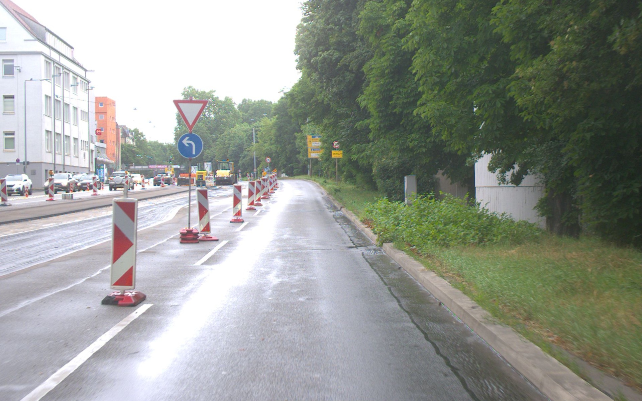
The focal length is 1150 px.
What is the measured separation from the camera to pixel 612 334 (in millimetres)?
8625

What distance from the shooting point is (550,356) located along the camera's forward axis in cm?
898

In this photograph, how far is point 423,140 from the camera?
129 ft

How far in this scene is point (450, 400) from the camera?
7867mm

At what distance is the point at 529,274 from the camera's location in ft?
46.5

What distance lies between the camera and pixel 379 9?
40887 mm

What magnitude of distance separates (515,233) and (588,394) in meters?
14.6

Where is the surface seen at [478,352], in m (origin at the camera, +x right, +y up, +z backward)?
(1.41, -1.37, -10.06)

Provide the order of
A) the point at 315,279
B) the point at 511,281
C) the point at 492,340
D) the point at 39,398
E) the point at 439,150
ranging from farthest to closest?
the point at 439,150 > the point at 315,279 > the point at 511,281 > the point at 492,340 > the point at 39,398

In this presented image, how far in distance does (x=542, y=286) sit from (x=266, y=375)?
4.82 metres

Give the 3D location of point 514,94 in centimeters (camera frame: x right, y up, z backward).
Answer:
(407, 211, -2388)

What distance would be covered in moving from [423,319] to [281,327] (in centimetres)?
162

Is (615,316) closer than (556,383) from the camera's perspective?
No

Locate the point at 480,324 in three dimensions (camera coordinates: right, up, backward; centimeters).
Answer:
(162, -127, -1145)

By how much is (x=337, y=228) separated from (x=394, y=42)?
33.9 feet

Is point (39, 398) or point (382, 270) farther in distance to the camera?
point (382, 270)

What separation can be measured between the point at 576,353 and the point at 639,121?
1162cm

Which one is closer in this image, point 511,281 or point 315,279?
point 511,281

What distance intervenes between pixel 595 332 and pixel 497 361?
0.88 m

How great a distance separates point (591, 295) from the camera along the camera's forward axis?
38.0 feet

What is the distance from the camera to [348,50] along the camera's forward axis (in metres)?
50.1

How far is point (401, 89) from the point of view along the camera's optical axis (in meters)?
40.3

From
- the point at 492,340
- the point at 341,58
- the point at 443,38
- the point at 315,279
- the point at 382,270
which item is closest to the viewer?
the point at 492,340
